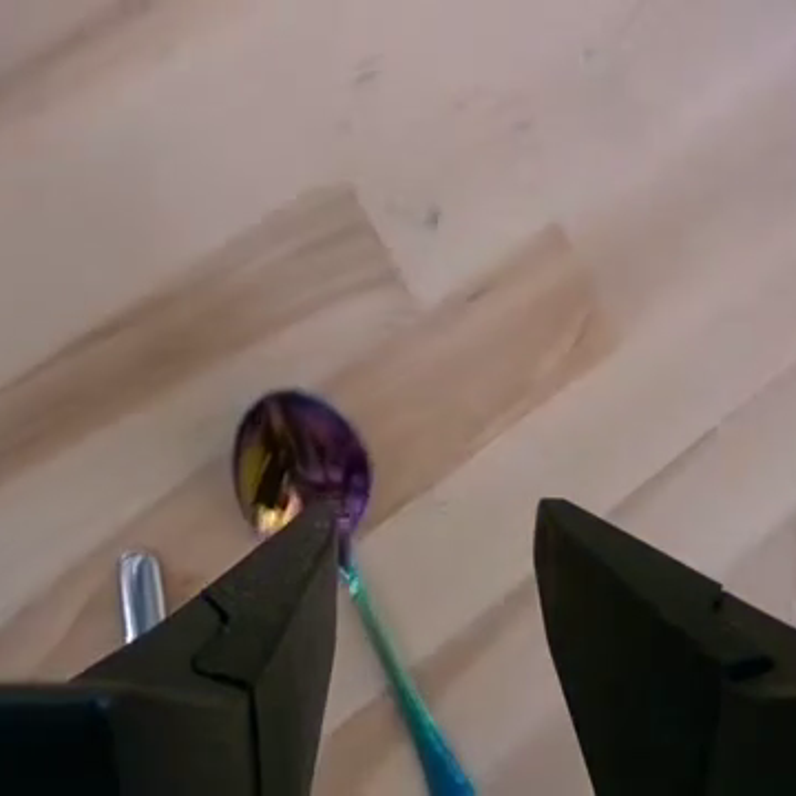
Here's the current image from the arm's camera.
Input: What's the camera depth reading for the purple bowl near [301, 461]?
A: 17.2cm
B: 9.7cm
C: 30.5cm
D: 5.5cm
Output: A: 17.2cm
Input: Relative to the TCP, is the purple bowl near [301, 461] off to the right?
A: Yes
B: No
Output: B: No
